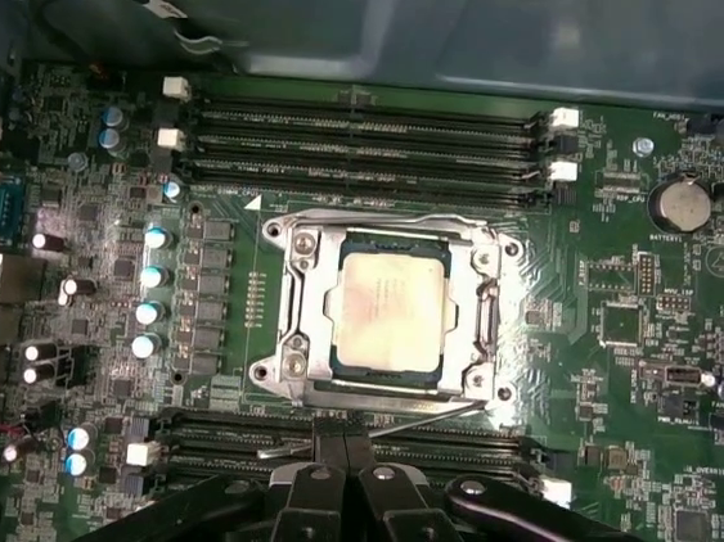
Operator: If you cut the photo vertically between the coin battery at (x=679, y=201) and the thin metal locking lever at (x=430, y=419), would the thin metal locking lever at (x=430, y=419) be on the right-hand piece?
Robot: no
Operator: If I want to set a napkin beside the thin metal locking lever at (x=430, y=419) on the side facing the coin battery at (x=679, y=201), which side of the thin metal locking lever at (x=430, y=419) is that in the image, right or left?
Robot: right
